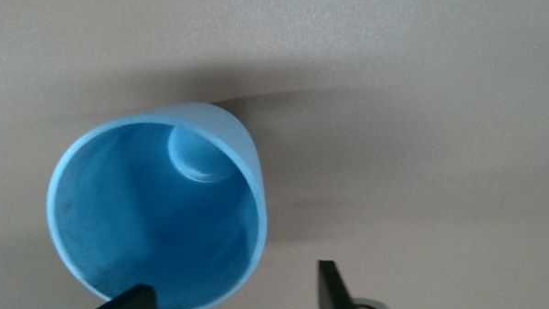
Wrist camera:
Say whether the light blue cup is less than 5 cm from the pincer tips.
(1) No (2) Yes

1

